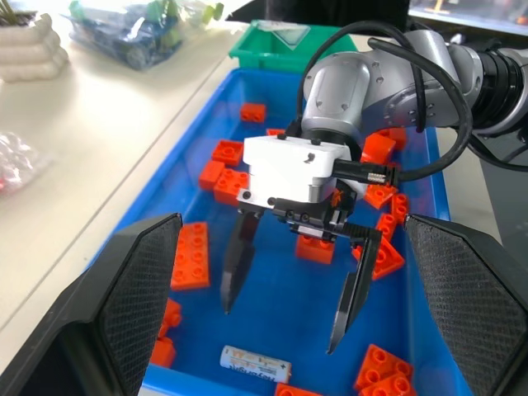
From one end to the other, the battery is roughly 4.9 cm.
